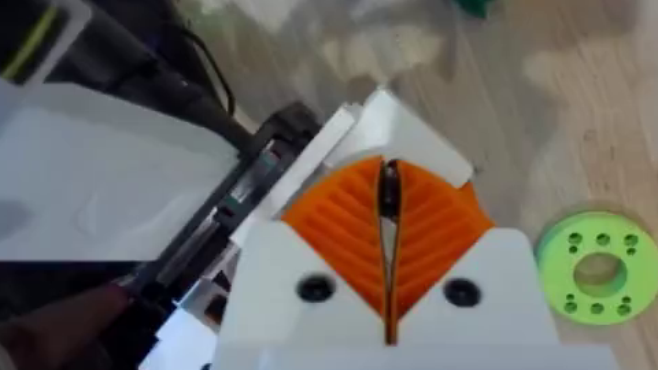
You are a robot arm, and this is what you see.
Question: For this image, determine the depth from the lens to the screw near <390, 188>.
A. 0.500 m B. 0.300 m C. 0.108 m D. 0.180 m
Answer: D.

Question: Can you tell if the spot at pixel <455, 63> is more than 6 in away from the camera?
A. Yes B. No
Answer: A.

